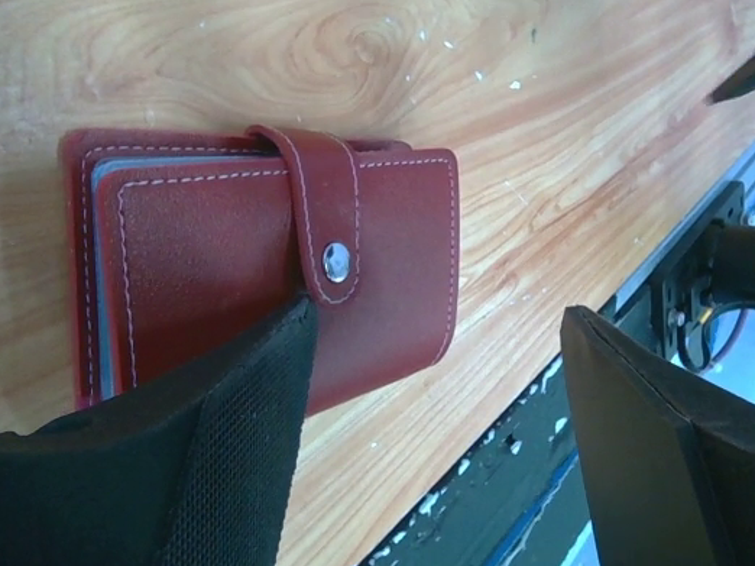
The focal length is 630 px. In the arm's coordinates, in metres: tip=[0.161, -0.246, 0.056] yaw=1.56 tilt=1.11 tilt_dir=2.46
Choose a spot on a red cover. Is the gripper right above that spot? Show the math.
Red cover: pixel (217, 229)
Where the gripper would land: (366, 295)
Error right in the picture ≈ -0.043 m
Error up in the picture ≈ 0.020 m
Picture right, in the arm's axes = (cos(yaw), sin(yaw)) = (cos(1.56), sin(1.56)) = (0.011, 1.000)
Picture up, in the arm's axes = (-sin(yaw), cos(yaw)) = (-1.000, 0.011)
Move = error right × picture right + error up × picture up = -0.043 × (0.011, 1.000) + 0.020 × (-1.000, 0.011) = (-0.020, -0.043) m
Goal = tip + move = (0.161, -0.246) + (-0.020, -0.043) = (0.141, -0.289) m
Length of the move = √((-0.020)² + (-0.043)²) = 0.047 m
Lined up (within 0.02 m)? 0.047 ≥ 0.02, so no
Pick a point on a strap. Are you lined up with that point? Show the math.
Strap: pixel (318, 157)
Where the gripper would land: (366, 295)
Error right in the picture ≈ -0.015 m
Error up in the picture ≈ 0.036 m
Picture right, in the arm's axes = (cos(yaw), sin(yaw)) = (cos(1.56), sin(1.56)) = (0.011, 1.000)
Picture up, in the arm's axes = (-sin(yaw), cos(yaw)) = (-1.000, 0.011)
Move = error right × picture right + error up × picture up = -0.015 × (0.011, 1.000) + 0.036 × (-1.000, 0.011) = (-0.036, -0.015) m
Goal = tip + move = (0.161, -0.246) + (-0.036, -0.015) = (0.125, -0.261) m
Length of the move = √((-0.036)² + (-0.015)²) = 0.039 m
Lined up (within 0.02 m)? 0.039 ≥ 0.02, so no
